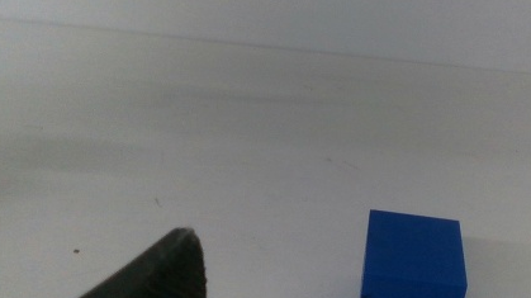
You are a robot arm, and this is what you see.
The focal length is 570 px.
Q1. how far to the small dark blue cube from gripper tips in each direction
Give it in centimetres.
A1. right: 2.4, then down: 8.8, then forward: 12.4

